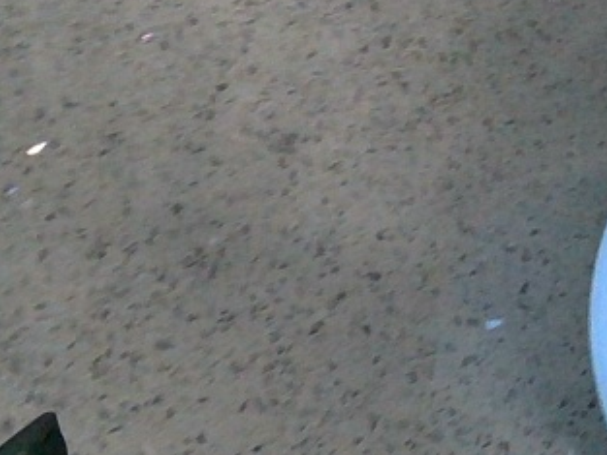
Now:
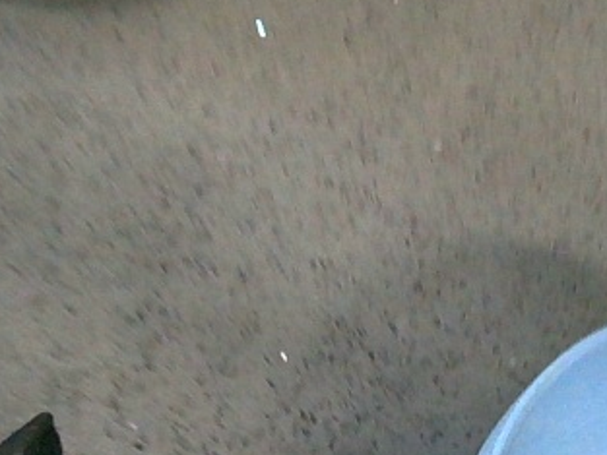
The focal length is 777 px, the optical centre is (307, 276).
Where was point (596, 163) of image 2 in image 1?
out of view
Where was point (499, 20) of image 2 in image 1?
out of view
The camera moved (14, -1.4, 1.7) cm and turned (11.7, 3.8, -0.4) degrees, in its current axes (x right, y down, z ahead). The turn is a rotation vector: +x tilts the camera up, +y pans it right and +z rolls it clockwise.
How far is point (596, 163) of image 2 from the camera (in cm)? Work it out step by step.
In image 1: out of view, so can't triangulate
Depth by eye ≈ 27.0 cm
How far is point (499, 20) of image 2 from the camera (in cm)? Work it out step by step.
In image 1: out of view, so can't triangulate
Depth by eye ≈ 28.9 cm
